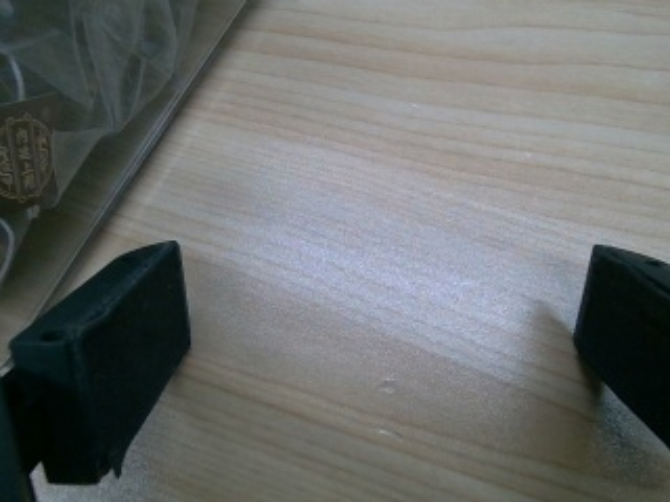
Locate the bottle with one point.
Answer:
Not visible.
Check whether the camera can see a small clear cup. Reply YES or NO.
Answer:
NO.
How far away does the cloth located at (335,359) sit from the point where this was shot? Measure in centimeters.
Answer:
Not in this picture.
Camera distance of the labelled packet located at (13,157)? Measure in centimeters.
Answer:
9.5
Say the depth of the point at (428,344). Measure in centimeters.
Answer:
10.7
